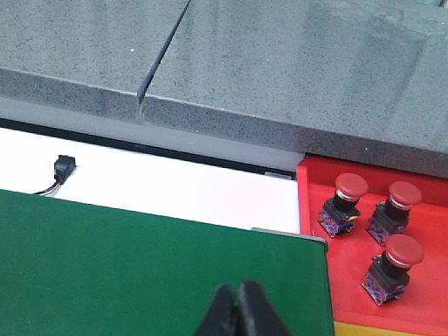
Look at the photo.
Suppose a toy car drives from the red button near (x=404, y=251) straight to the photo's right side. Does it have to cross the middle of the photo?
no
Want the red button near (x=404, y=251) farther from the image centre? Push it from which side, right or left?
left
